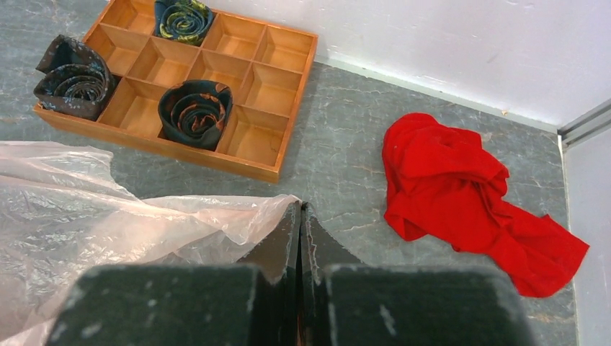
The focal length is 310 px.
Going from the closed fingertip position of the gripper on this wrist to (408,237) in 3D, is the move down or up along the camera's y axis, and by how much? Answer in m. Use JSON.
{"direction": "down", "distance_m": 0.072}

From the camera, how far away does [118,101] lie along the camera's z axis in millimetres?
450

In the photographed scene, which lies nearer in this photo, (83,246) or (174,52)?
(83,246)

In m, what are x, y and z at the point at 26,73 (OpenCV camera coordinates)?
(-0.444, -0.161, 0.494)

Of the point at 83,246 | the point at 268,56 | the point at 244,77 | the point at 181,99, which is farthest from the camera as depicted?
the point at 268,56

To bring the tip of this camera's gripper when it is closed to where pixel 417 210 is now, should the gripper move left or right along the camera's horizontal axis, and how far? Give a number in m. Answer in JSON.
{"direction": "right", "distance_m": 0.160}

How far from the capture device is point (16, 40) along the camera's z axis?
1.692 feet

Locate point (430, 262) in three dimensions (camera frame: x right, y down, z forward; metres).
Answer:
(0.179, 0.126, 0.440)

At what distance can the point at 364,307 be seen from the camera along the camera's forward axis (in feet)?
0.099

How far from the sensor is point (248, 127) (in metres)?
0.489

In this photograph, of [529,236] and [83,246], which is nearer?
[83,246]

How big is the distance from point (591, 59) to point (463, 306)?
2.008 ft

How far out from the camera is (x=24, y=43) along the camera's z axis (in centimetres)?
51.5

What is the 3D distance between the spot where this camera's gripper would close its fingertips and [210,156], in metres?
0.300

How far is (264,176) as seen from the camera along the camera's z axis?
441 millimetres

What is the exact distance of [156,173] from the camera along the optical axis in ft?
1.477

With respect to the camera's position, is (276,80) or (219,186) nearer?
(219,186)

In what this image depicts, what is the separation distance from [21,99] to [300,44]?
446 millimetres

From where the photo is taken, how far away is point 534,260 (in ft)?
1.436

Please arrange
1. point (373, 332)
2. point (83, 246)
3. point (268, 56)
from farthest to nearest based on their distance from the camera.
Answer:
point (268, 56) > point (83, 246) > point (373, 332)

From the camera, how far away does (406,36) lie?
0.500 meters

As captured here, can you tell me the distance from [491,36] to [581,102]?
213mm

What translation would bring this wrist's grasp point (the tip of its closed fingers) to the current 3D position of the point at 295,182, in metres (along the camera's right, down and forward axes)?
(-0.012, -0.005, 0.317)

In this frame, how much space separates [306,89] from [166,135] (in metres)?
0.241

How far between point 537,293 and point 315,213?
326 millimetres

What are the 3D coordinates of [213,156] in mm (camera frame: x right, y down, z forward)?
(-122, -24, 419)

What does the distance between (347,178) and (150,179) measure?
0.289 metres
